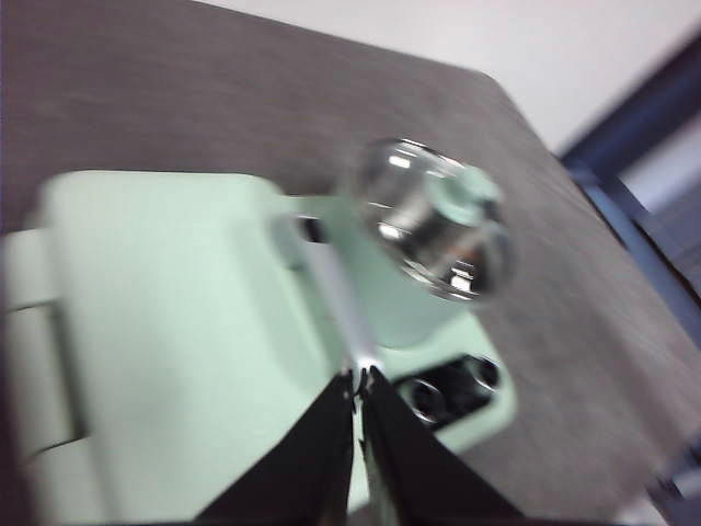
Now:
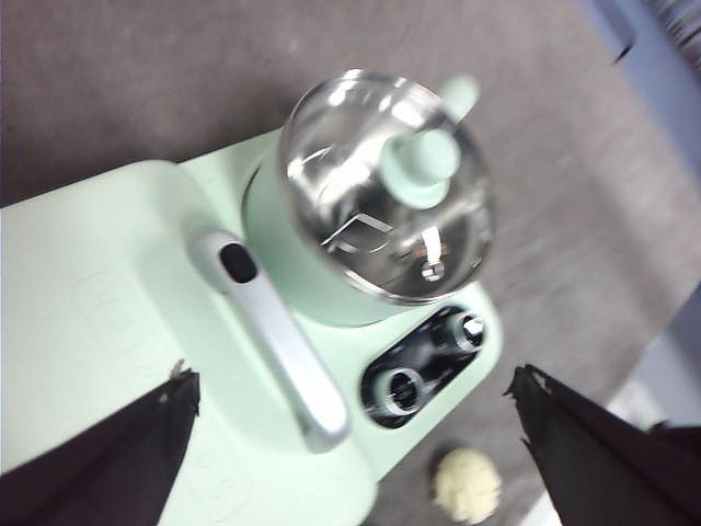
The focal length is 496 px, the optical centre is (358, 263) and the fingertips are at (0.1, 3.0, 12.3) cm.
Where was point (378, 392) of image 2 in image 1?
[404, 398]
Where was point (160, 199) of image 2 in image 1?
[252, 197]
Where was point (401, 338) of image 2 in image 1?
[427, 369]
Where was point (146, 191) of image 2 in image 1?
[242, 189]
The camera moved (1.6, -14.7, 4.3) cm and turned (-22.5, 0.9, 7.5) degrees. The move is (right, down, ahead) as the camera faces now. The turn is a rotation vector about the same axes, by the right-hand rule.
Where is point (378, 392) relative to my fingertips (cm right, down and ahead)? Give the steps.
In image 1: (404, 398)
Lens distortion: small
Without the rotation = (404, 398) rotated by (22.5, -0.9, -7.5) degrees = (399, 194)
Shift in y = 194 − 392 = -198 px
Pixels from centre = 194 − 263 = -69 px
Depth = (focal length × move down − pixels from centre × move ahead) ÷ shift = (496 × (-14.7) − (-69) × 4.3) ÷ (-198) = (-7291.2 − (-296.7)) ÷ (-198) = -6994.5 ÷ (-198) = 35.3 cm
Right of the camera = (x − centre x) × depth ÷ focal length = (378 − 358) × 35.3 ÷ 496 = 1.4 cm
Down from the camera = (y − centre y) × depth ÷ focal length = (392 − 263) × 35.3 ÷ 496 = 9.2 cm
From the fingertips = (right, down, depth) − fingertips = (1.4, 9.2, 35.3) − (0.1, 3.0, 12.3) = (1.3, 6.2, 23.0) cm
Would closing now pinch that exact spot? no
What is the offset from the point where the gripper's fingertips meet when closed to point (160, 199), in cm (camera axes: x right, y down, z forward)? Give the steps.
In image 1: (252, 197)
Lens distortion: small
Without the rotation = (252, 197) rotated by (22.5, -0.9, -7.5) degrees = (206, -6)
Shift in y = -6 − 199 = -205 px
Pixels from centre = -6 − 263 = -269 px
Depth = (focal length × move down − pixels from centre × move ahead) ÷ shift = (496 × (-14.7) − (-269) × 4.3) ÷ (-205) = (-7291.2 − (-1156.7)) ÷ (-205) = -6134.5 ÷ (-205) = 29.9 cm
Right of the camera = (x − centre x) × depth ÷ focal length = (160 − 358) × 29.9 ÷ 496 = -11.9 cm
Down from the camera = (y − centre y) × depth ÷ focal length = (199 − 263) × 29.9 ÷ 496 = -3.9 cm
From the fingertips = (right, down, depth) − fingertips = (-11.9, -3.9, 29.9) − (0.1, 3.0, 12.3) = (-12.0, -6.9, 17.6) cm
Would closing now pinch that exact spot? no
